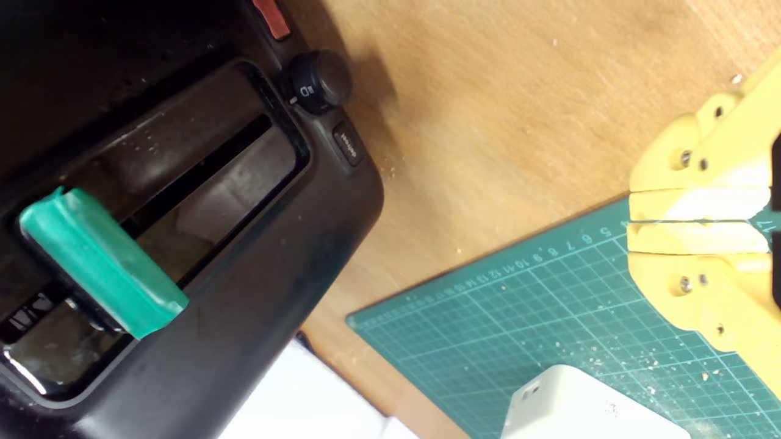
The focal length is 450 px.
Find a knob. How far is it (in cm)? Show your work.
Position in the image: (321, 80)
Opposite edges: (293, 89), (349, 72)
Size in pixels = sqrt((349 - 293)**2 + (89 - 72)**2) = 59 px
True size ~ 3.8 cm
Distance from the camera = focal length * true size / size in pixels = 450 * 3.8 / 59 = 29.0 cm
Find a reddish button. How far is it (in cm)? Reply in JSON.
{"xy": [280, 28], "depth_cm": 27.4}
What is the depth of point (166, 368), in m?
0.212
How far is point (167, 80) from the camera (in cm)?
22.0
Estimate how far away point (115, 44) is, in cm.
20.3
